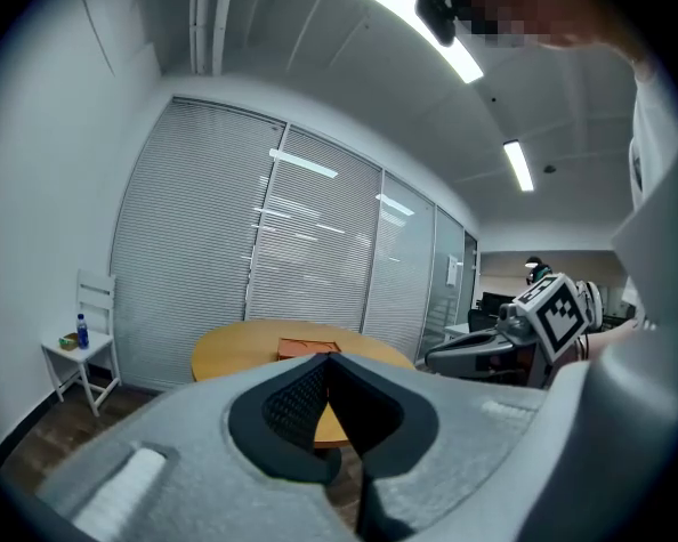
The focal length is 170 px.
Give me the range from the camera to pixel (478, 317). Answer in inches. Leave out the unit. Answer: 49.0
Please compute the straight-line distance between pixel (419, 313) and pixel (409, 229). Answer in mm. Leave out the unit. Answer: 1141
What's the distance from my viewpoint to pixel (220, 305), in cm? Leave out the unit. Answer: 109.6
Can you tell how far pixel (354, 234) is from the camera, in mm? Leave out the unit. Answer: 1652
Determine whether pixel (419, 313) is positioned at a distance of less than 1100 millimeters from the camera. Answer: no
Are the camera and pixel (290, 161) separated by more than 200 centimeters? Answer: no
